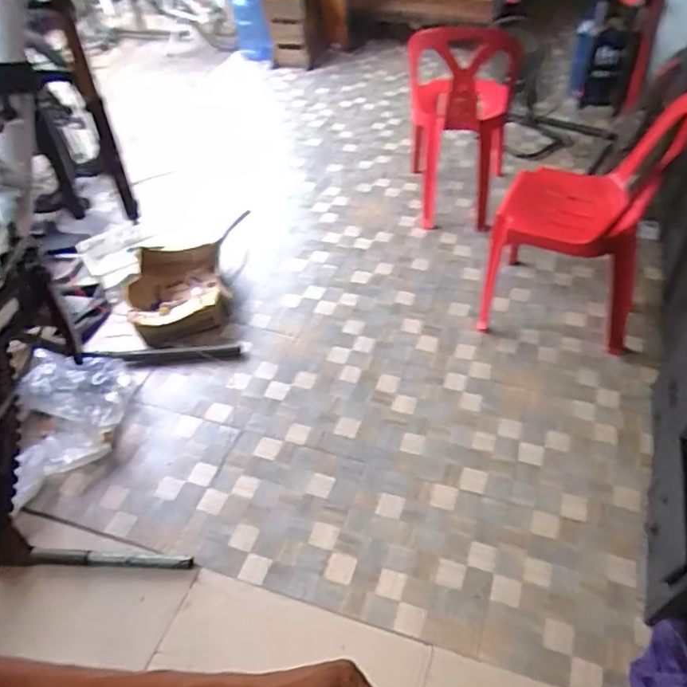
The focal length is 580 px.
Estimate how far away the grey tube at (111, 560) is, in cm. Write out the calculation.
Opposite edges: (29, 556), (195, 561)
True span ≈ 41.4 cm
Apparent span = √((195 - 29)² + (561 - 556)²) = 166 px
Distance from the camera = focal length · true span / apparent span = 580 · 41.4 / 166 = 144.7 cm
